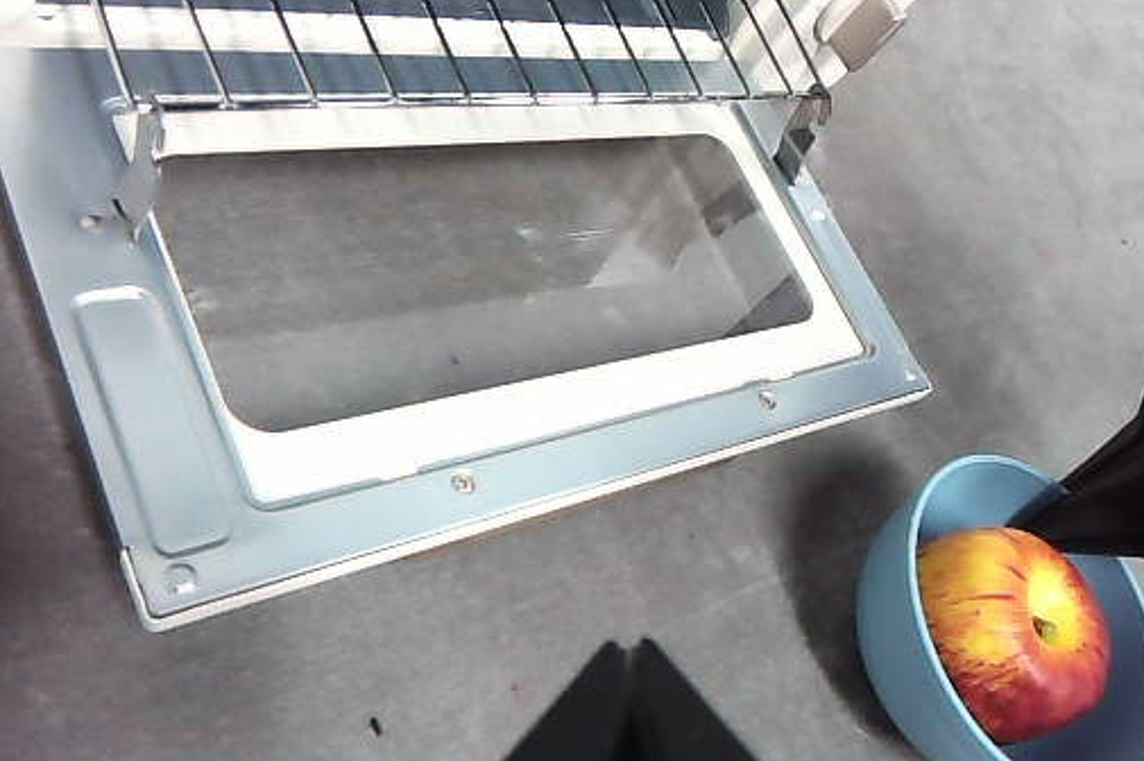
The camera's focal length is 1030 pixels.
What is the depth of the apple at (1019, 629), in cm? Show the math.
Physical size ≈ 7.2 cm
Opposite edges: (969, 529), (1066, 723)
Apparent size = √((1066 - 969)² + (723 - 529)²) = 217 px
Depth = focal length × physical size / apparent size = 1030 × 7.2 / 217 = 34.2 cm
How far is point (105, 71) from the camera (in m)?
0.299
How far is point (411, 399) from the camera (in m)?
0.341
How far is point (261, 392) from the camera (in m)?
0.317
